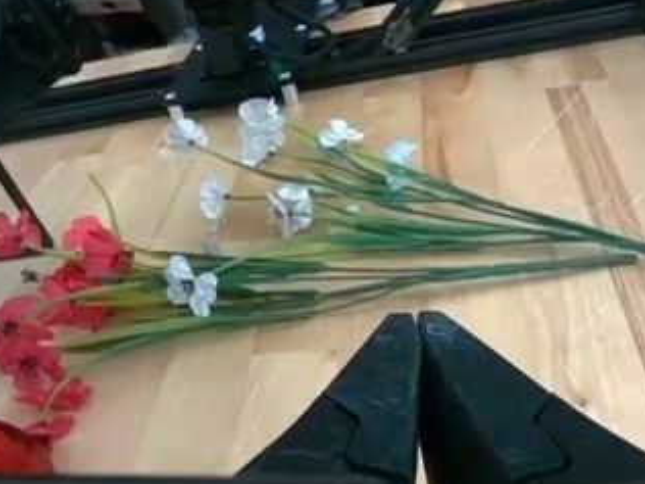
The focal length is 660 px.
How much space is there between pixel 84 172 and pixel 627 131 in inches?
16.98

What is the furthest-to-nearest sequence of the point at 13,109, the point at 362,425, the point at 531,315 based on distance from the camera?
the point at 531,315 > the point at 13,109 > the point at 362,425

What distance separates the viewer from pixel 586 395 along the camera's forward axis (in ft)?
0.95

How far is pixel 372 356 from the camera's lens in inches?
3.45

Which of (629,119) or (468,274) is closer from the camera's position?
(468,274)

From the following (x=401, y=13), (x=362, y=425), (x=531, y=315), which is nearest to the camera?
(x=362, y=425)

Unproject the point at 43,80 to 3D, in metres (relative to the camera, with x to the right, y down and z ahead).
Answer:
(-0.122, -0.071, 0.290)

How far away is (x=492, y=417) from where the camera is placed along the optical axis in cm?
7.0

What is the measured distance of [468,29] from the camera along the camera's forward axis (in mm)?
574

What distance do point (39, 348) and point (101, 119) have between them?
330mm

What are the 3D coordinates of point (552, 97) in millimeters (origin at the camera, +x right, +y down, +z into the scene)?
(173, -109, 491)

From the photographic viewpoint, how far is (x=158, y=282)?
0.37 metres

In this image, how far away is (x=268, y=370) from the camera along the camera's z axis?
34.7 centimetres

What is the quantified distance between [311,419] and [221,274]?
30.8cm

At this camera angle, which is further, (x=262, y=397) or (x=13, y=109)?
(x=262, y=397)

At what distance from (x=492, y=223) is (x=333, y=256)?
0.309 ft

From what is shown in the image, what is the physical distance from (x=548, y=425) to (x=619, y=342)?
268 mm

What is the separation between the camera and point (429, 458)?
0.09 meters

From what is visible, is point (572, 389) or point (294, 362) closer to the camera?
point (572, 389)

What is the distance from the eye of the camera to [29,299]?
1.187ft

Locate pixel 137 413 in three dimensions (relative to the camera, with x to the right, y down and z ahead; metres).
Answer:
(-0.096, 0.089, 0.345)

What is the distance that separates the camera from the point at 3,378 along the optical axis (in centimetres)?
39.2

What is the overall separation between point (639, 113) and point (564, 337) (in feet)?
0.70
